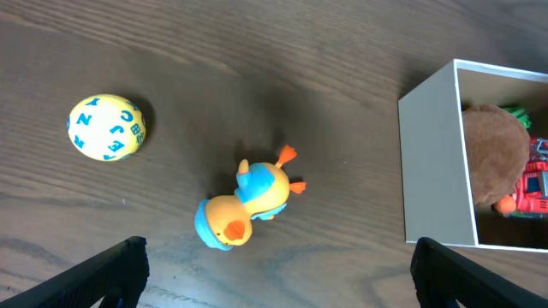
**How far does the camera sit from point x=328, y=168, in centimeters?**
about 33.8cm

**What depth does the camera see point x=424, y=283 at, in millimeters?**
about 88mm

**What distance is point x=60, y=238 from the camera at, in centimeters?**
about 27.0cm

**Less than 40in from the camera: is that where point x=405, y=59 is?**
yes

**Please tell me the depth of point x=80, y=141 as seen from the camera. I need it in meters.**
about 0.247m

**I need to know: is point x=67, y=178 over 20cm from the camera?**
yes

